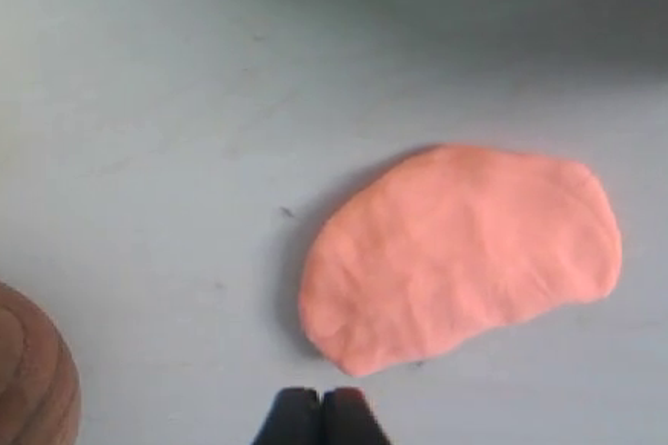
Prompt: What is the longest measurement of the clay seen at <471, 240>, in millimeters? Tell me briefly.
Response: The longest measurement of the clay seen at <471, 240> is around 75 mm.

